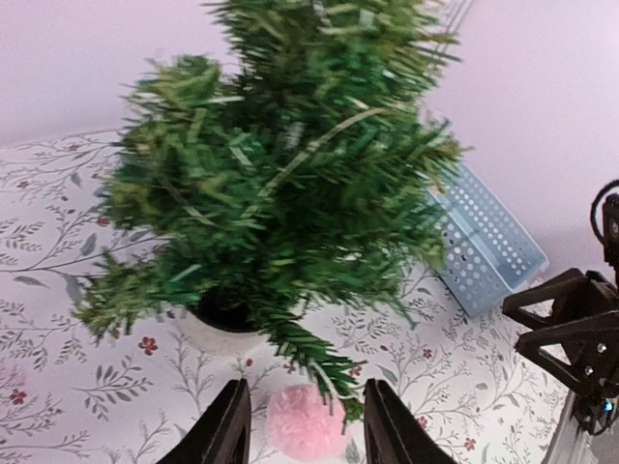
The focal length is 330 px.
How far from the camera would you say the spot at pixel (189, 315) is?
(A) 48.0 centimetres (B) 5.2 centimetres (C) 10.9 centimetres (D) 22.9 centimetres
=> (D) 22.9 centimetres
How far from the camera would you say the spot at pixel (421, 402) is?
(A) 30.4 centimetres (B) 21.3 centimetres
=> (A) 30.4 centimetres
How far from the camera would you say the spot at pixel (447, 448) is?
(A) 27.2 centimetres (B) 12.7 centimetres
=> (A) 27.2 centimetres
